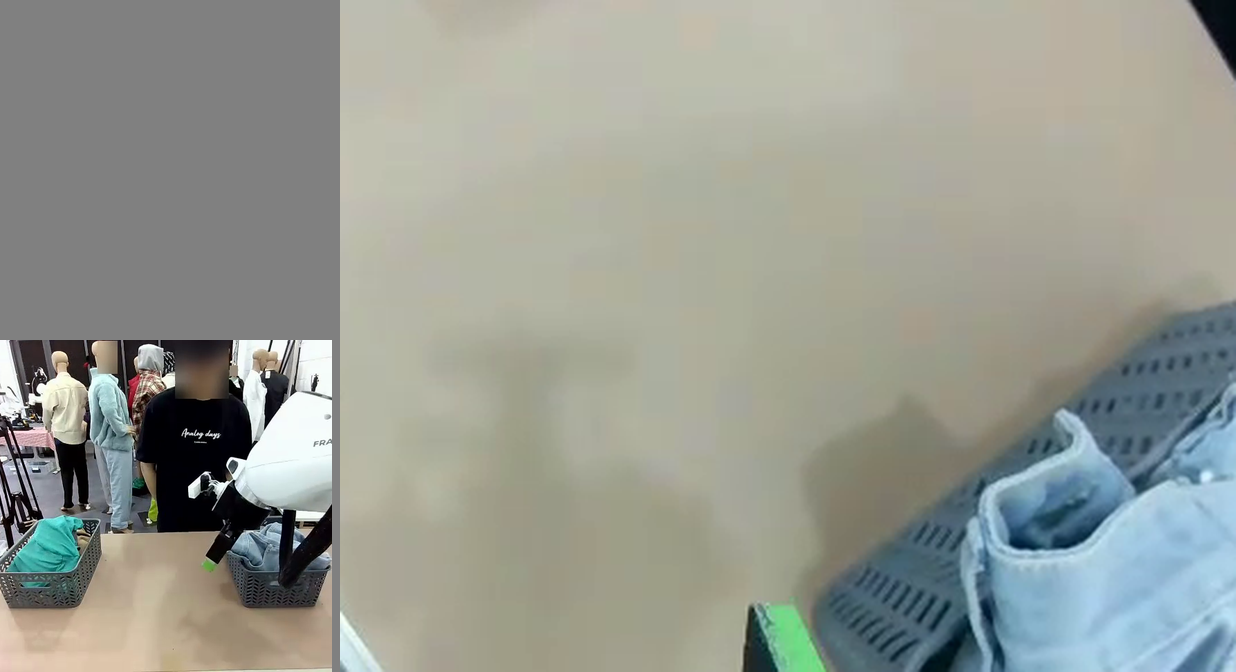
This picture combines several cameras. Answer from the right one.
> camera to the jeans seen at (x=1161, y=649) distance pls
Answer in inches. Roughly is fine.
8 in
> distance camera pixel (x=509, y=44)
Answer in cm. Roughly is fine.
36 cm
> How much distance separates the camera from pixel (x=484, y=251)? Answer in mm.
346 mm
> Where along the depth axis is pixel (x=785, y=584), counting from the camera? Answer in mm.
367 mm
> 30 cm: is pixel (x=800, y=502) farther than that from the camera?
yes
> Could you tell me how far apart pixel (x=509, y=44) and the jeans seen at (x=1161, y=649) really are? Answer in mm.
356 mm
